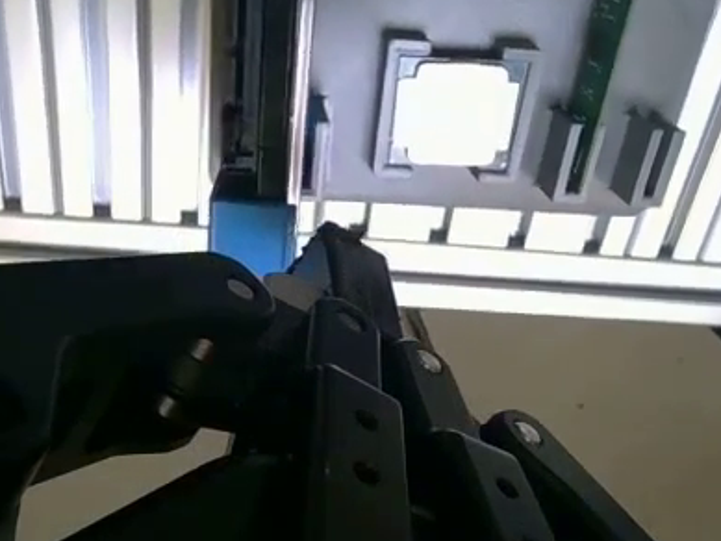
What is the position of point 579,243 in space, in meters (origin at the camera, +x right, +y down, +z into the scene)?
(0.108, -0.013, 0.372)

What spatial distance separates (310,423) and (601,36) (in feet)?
0.870

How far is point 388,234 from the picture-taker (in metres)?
0.360

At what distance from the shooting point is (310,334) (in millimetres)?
116

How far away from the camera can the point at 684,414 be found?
1.353 m

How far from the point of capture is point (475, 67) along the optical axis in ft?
1.007

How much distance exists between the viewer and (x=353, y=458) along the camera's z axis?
0.280ft

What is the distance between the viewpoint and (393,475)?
8.7 cm

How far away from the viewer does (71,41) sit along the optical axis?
0.303 metres

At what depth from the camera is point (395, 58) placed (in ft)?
0.996

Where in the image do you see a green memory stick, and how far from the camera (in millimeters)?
(614, 10), 299 millimeters

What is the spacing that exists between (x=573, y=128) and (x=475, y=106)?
0.042m

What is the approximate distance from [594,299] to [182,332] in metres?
0.321

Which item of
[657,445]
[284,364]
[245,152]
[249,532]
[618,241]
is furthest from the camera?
[657,445]

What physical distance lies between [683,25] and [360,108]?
13.9 cm

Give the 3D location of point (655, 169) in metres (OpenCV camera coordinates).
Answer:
(0.127, -0.043, 0.327)

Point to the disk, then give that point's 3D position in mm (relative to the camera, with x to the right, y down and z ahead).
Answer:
(260, 30), at (-21, -51, 158)

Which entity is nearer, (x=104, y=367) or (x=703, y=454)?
(x=104, y=367)

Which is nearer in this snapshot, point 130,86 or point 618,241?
point 130,86
